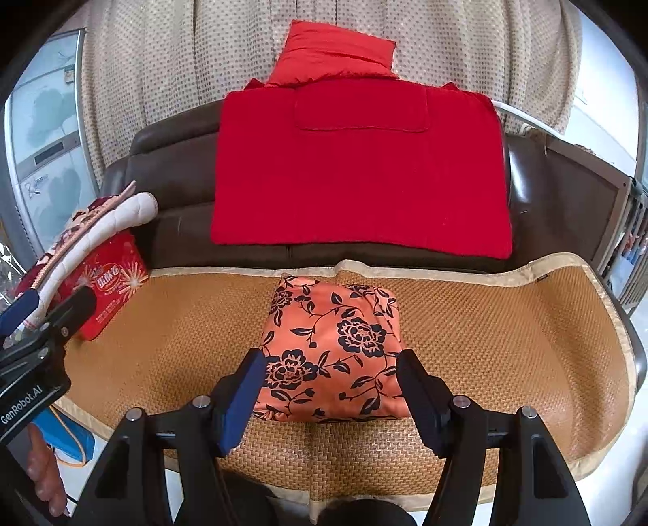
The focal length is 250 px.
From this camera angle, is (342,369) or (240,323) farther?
(240,323)

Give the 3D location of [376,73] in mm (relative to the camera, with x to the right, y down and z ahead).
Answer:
(148, -628, 544)

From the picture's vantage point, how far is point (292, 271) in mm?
677

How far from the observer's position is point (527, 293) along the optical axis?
52.0 centimetres

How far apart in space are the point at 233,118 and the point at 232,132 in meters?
0.050

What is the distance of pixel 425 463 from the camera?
26.9 centimetres

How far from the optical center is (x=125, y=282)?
562 mm

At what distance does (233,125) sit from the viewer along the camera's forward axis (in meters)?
0.619

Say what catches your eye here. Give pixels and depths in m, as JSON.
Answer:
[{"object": "folded floral cloth", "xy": [334, 344], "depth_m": 0.356}, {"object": "woven mat", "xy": [506, 324], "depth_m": 0.450}]

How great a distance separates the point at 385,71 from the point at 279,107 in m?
0.348

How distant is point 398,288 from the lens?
22.44 inches

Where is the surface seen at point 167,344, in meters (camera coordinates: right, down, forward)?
(-0.344, 0.139, 0.442)

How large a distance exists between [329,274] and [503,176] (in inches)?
25.15

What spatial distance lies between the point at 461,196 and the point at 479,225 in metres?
0.106

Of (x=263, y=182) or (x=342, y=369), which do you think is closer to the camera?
(x=342, y=369)

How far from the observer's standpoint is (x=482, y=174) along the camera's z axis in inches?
23.44

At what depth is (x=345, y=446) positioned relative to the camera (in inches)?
11.84
